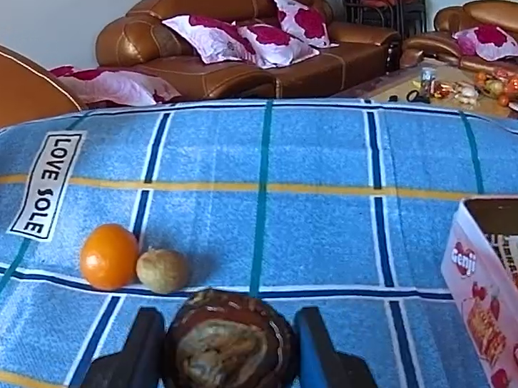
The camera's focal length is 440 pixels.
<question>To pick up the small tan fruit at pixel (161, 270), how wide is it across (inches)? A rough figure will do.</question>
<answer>Around 1 inch, I'd say.</answer>
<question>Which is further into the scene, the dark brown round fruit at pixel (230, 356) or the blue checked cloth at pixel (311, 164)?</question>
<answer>My answer is the blue checked cloth.</answer>
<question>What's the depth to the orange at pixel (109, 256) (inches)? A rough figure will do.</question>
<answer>The camera is 10 inches from the orange at pixel (109, 256).</answer>
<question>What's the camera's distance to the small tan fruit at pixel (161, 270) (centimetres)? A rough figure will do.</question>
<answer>Its depth is about 24 centimetres.</answer>
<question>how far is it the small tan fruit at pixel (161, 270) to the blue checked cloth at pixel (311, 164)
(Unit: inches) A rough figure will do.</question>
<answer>Best guess: 5 inches.</answer>
